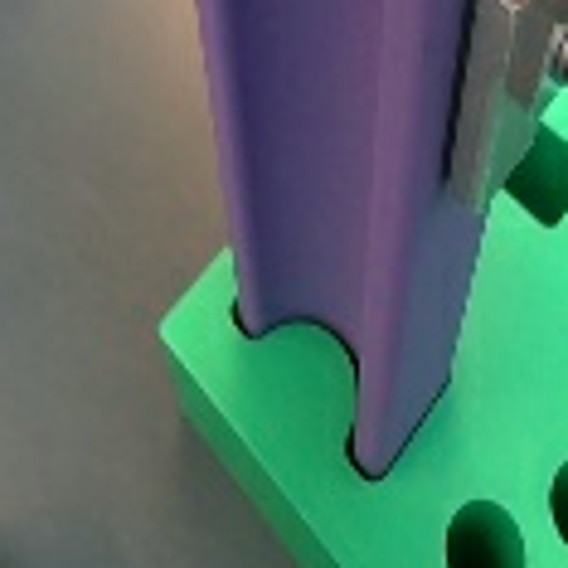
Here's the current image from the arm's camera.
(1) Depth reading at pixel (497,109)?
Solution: 11.5 centimeters
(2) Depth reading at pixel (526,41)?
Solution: 10.6 centimeters
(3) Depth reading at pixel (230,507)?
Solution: 26.1 centimeters
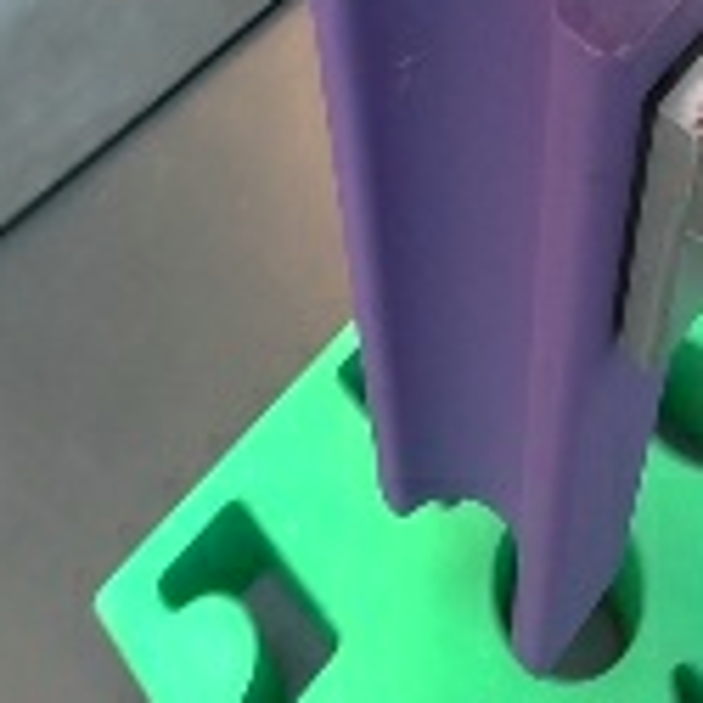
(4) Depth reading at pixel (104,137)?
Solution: 47.9 centimeters
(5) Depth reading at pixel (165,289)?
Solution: 43.4 centimeters
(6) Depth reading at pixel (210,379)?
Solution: 40.6 centimeters
